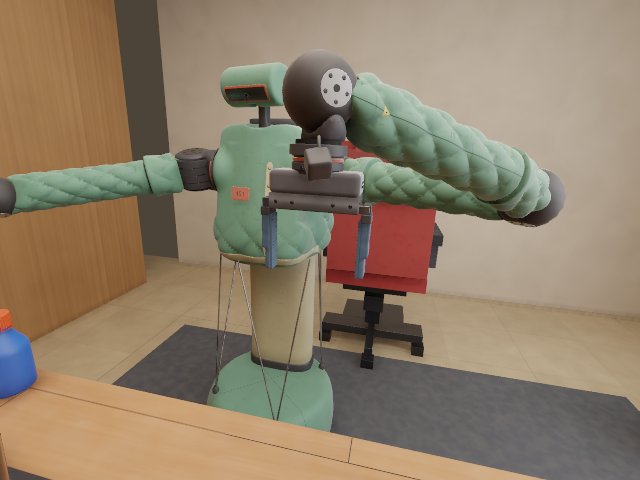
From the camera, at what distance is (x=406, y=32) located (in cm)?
237.1

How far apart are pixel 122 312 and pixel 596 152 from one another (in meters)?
3.575

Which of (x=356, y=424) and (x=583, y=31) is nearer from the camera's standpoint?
(x=356, y=424)

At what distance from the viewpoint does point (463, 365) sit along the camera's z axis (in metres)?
1.870

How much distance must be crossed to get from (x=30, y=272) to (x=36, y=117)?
893mm

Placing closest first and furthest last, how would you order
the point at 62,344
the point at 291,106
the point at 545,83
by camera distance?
the point at 291,106, the point at 62,344, the point at 545,83

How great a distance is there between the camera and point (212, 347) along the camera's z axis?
76.12 inches

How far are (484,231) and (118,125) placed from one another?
2.932 metres

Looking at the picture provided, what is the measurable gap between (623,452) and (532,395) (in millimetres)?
363

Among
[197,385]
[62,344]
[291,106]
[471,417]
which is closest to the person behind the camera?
[291,106]

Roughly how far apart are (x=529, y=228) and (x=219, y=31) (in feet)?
9.718

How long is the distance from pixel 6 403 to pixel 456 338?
218.4cm

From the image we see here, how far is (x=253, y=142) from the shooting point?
0.997 metres

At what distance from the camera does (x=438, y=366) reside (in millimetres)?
1840

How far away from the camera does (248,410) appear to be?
1205 millimetres

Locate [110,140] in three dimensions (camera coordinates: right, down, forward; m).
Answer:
(-1.513, -0.719, 2.329)

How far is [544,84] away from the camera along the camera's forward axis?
2.268 meters

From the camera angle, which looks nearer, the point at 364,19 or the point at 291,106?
the point at 291,106

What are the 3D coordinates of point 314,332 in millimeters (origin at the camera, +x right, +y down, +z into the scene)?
(-37, 616, 2148)

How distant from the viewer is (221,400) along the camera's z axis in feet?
4.091

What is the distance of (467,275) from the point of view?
272.3 centimetres

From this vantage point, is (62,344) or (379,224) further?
(62,344)

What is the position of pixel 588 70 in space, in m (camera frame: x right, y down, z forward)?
(1.827, -1.153, 2.194)
